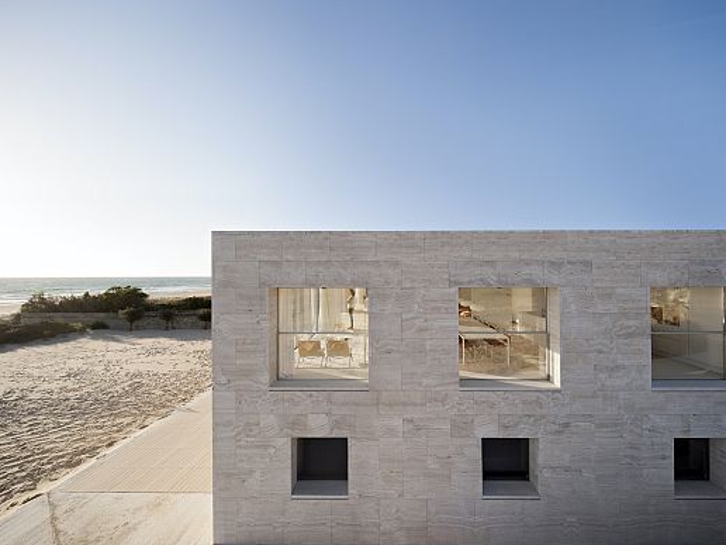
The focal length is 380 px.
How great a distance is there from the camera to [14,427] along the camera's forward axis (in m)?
14.4

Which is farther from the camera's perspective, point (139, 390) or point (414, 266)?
point (139, 390)

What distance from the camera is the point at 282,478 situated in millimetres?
6966

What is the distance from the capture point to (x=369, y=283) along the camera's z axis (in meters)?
6.93

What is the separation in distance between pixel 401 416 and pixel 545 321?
3366mm

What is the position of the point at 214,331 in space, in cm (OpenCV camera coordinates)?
(-273, 110, 689)

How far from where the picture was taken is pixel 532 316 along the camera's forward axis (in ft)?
24.8

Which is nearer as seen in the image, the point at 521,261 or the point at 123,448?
the point at 521,261

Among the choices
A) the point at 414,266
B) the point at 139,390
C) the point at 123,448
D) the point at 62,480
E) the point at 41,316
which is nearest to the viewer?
the point at 414,266

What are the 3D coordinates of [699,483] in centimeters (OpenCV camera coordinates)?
(656, 413, 743)

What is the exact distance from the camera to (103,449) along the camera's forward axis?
470 inches

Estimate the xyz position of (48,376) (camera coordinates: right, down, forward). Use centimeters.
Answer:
(-1847, 617, 2187)

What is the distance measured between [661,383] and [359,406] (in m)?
5.85

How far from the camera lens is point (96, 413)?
51.8 ft

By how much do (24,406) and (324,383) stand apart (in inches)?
701

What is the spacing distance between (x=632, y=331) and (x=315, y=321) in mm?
5859

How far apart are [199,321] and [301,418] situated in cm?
3586

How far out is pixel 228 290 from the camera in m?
6.95

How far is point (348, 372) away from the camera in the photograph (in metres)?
7.48

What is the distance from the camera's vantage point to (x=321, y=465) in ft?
25.3

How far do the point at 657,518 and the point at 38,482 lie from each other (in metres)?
14.5

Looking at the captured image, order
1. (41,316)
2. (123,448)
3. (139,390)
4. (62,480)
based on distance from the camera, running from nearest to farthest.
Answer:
(62,480), (123,448), (139,390), (41,316)

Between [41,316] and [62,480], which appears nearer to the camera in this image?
[62,480]
